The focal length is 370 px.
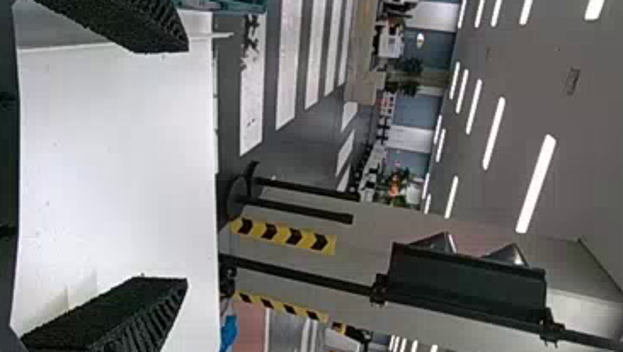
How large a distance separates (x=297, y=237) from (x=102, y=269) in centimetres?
218.5

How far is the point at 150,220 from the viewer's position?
597 mm

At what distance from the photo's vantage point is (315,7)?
3.863 meters

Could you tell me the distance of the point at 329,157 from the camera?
634.3 centimetres

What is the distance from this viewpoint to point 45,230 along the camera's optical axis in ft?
1.378

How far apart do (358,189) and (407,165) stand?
6171 millimetres

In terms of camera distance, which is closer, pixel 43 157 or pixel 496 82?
pixel 43 157

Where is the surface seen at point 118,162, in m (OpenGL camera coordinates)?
(-0.258, 0.019, -0.505)

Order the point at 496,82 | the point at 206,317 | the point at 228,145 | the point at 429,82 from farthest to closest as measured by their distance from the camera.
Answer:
the point at 429,82, the point at 496,82, the point at 228,145, the point at 206,317

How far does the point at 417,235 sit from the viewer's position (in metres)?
2.855

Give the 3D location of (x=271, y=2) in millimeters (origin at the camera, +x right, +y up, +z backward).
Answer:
(-298, 1309, -2746)

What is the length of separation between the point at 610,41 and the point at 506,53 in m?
3.529

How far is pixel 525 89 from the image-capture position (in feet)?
16.002

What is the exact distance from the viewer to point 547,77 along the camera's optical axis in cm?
417.8

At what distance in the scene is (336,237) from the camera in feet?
9.007

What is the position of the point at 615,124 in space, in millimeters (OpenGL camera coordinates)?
(2319, 390, -2672)

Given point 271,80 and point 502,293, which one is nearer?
point 502,293

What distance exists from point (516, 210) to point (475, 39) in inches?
260.03

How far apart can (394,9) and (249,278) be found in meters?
8.797

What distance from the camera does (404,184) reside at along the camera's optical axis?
1111.8cm

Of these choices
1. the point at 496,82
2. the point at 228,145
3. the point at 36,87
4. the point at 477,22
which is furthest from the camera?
the point at 477,22

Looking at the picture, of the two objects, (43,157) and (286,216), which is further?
(286,216)

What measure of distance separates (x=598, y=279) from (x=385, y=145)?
12.960 metres
